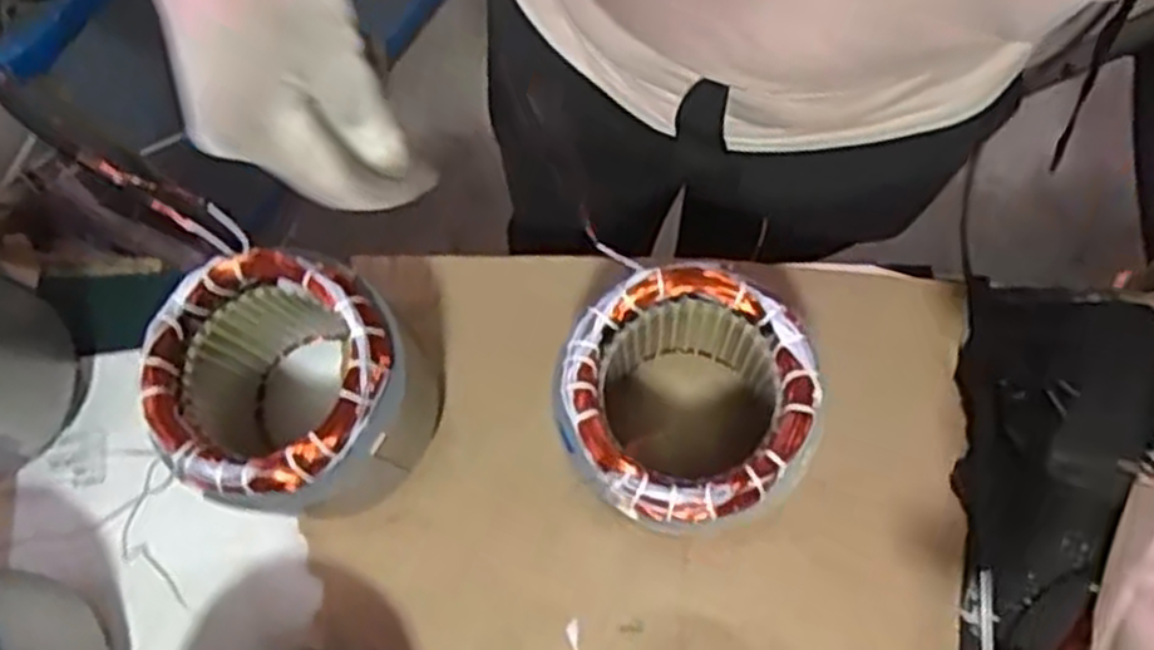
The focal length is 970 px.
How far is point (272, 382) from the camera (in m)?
0.557
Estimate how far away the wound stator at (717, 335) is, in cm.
61.1
